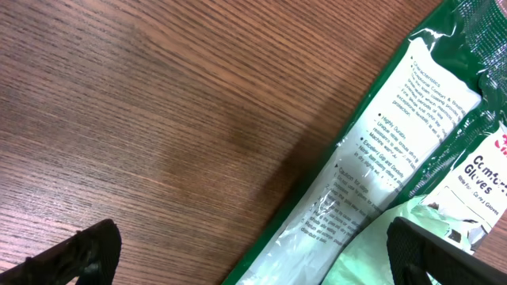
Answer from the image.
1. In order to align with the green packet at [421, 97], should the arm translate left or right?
right
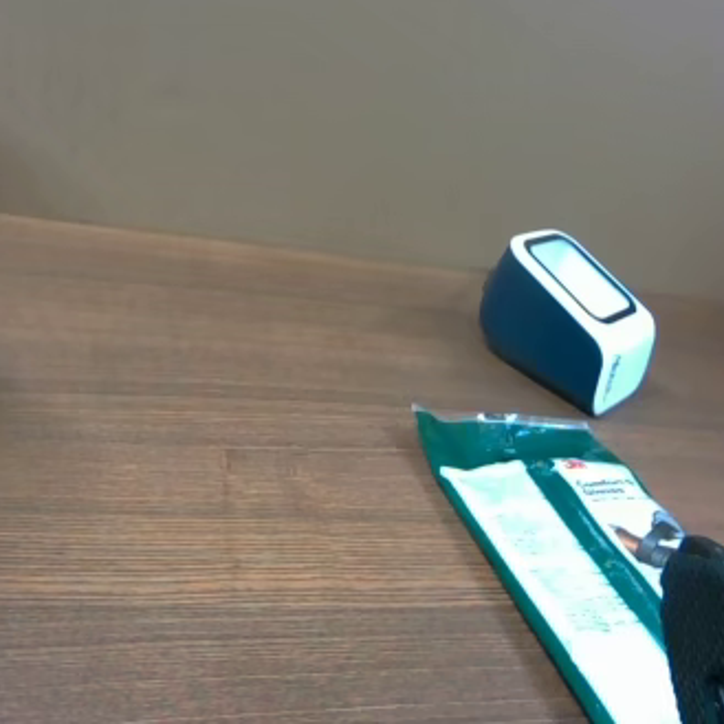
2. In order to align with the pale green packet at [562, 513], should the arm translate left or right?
right
